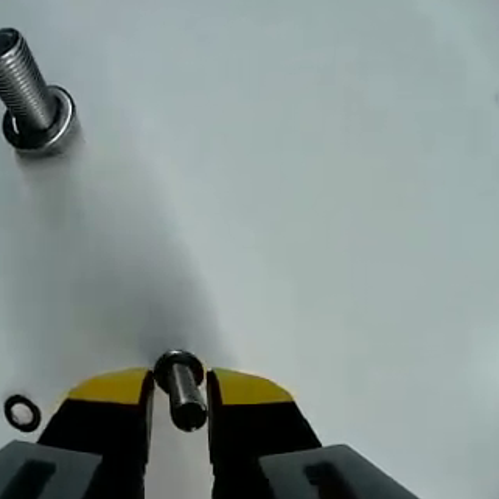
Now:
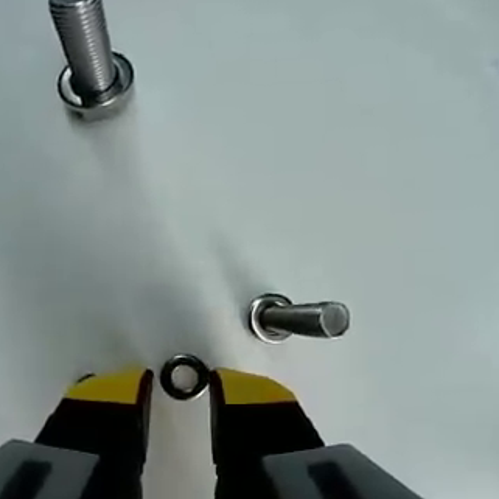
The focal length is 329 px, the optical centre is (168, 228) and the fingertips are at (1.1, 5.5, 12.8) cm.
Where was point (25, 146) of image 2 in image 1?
out of view
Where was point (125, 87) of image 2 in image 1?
[66, 123]
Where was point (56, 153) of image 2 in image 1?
[3, 186]
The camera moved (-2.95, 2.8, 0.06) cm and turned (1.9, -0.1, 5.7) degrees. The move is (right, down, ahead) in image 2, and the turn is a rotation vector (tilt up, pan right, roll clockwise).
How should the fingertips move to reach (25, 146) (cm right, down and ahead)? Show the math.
Match in image 1: out of view, so can't triangulate
Depth by eye: about 14.8 cm
Right of the camera: about -7.0 cm
Down from the camera: about -4.0 cm
From the fingertips = (right, down, depth) - fingertips = (-7.0, -4.0, 14.8) - (1.1, 5.5, 12.8) = (-8.1, -9.5, 2.0) cm
If I closed now, would that point be between the fingertips? no
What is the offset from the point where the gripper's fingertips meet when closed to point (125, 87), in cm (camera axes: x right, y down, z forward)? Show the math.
Match in image 1: (66, 123)
Lens distortion: large, but it has little effect on this depth
Without the rotation = (66, 123) rotated by (-1.9, 0.1, -5.7) degrees = (58, 145)
Parallax in x = 58 - 125 = -67 px
Pixels from centre = 58 - 168 = -110 px
Depth = (focal length * move right - pixels from centre * move ahead) / parallax = (329 * (-2.95) - (-110) * 0.06) / (-67) = (-970.55 - (-6.6)) / (-67) = -963.95 / (-67) = 14.4 cm
Right of the camera: about -2.0 cm
Down from the camera: about -6.6 cm
From the fingertips = (right, down, depth) - fingertips = (-2.0, -6.6, 14.4) - (1.1, 5.5, 12.8) = (-3.1, -12.1, 1.6) cm
If I closed now, would that point be between the fingertips? no
